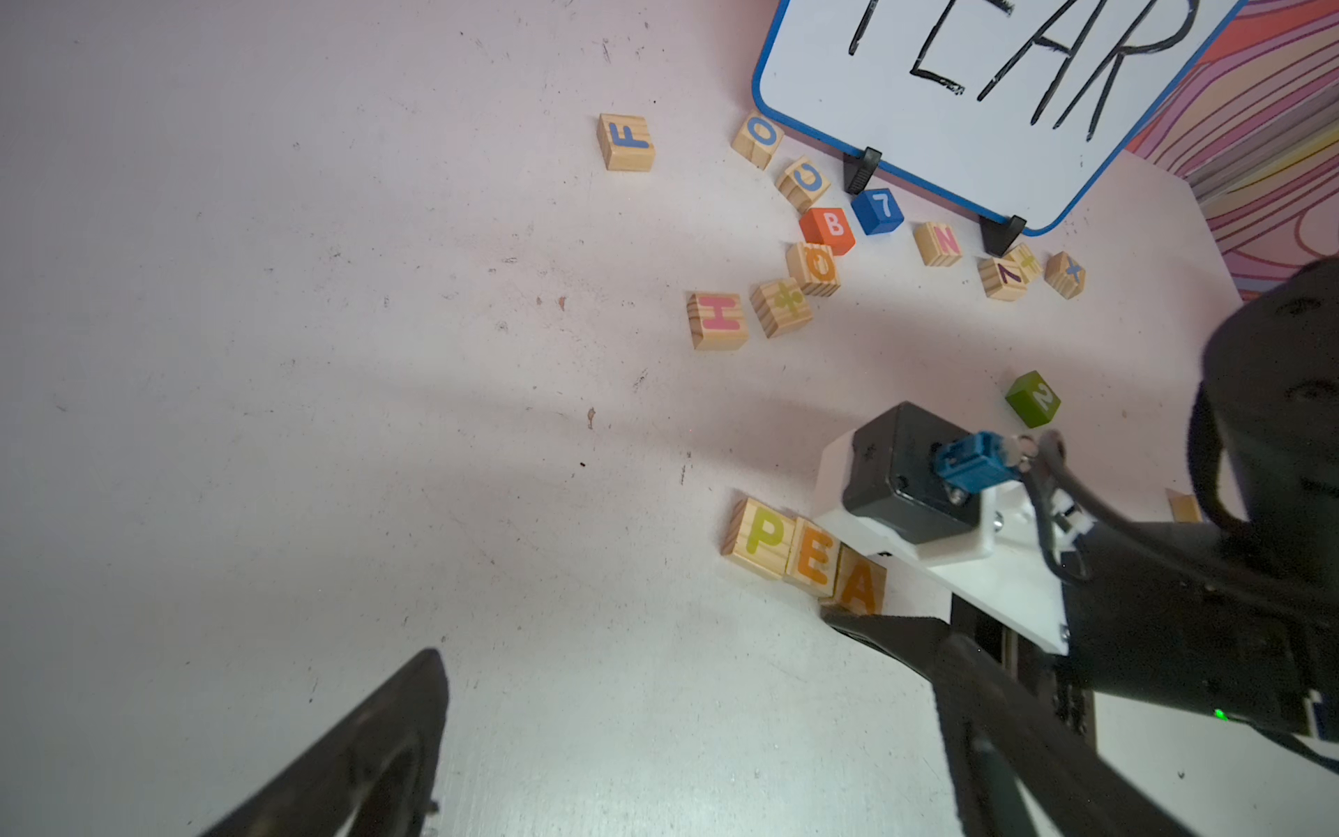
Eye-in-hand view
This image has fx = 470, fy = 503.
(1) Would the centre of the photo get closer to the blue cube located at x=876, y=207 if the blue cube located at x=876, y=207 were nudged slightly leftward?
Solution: yes
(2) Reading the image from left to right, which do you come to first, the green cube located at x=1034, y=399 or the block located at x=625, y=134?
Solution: the block
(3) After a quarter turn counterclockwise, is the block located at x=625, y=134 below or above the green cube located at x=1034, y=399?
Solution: below
